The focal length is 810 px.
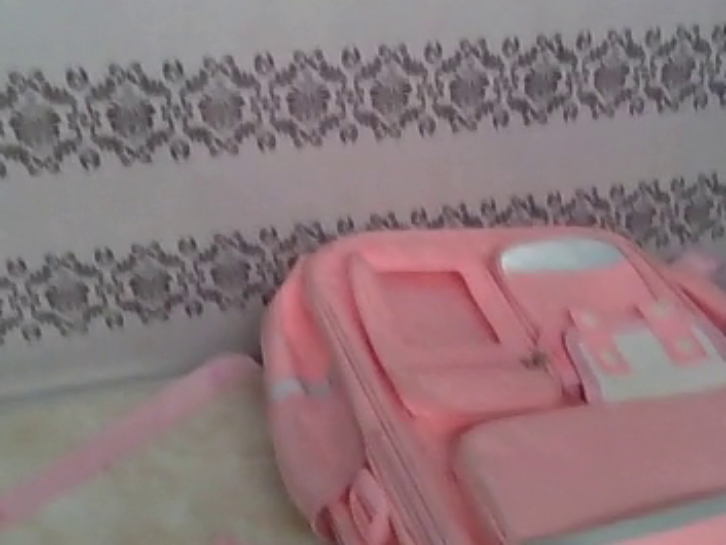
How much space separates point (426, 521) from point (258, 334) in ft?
0.897

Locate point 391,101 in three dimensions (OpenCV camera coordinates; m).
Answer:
(0.020, -0.122, 0.576)

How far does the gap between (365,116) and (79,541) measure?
338mm

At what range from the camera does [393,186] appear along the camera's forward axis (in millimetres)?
615

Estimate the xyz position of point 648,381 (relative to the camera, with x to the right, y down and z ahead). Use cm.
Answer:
(18.6, 7.1, 53.3)

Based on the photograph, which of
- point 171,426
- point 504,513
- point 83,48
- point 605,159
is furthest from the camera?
point 605,159

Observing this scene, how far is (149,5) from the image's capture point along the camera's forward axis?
489mm

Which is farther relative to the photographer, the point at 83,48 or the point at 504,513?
the point at 83,48

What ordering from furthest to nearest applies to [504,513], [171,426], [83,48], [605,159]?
[605,159] → [171,426] → [83,48] → [504,513]

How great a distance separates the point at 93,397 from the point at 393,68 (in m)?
0.324

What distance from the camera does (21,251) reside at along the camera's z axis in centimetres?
55.1

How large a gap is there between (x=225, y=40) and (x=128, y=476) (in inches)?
11.56

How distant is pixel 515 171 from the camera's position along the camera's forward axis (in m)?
0.642

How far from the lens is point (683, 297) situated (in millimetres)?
609

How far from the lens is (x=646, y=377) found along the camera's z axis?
53.6 centimetres

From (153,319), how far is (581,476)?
0.333m

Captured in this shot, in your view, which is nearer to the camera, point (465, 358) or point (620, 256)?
point (465, 358)

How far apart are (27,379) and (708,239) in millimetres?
597

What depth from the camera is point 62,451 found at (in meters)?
0.551

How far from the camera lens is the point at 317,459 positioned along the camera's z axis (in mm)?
478

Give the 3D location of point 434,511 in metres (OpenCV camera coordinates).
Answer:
(0.037, 0.122, 0.418)

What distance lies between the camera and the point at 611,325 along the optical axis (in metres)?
0.569

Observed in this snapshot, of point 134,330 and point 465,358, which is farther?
point 134,330
